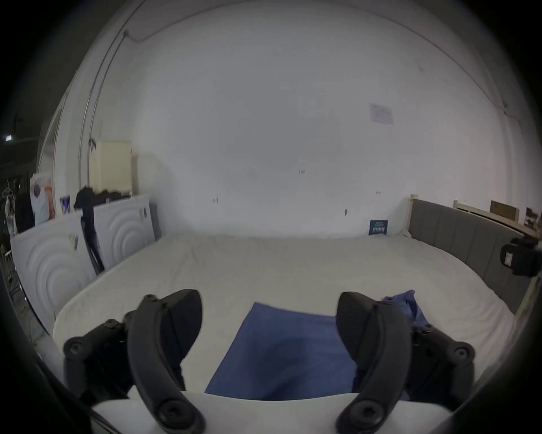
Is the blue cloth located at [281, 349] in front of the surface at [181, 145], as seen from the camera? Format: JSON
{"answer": true}
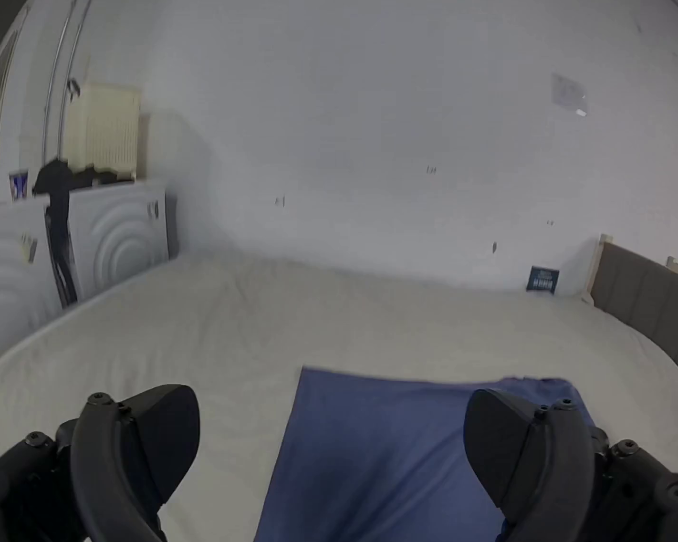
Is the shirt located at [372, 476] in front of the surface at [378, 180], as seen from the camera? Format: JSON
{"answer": true}
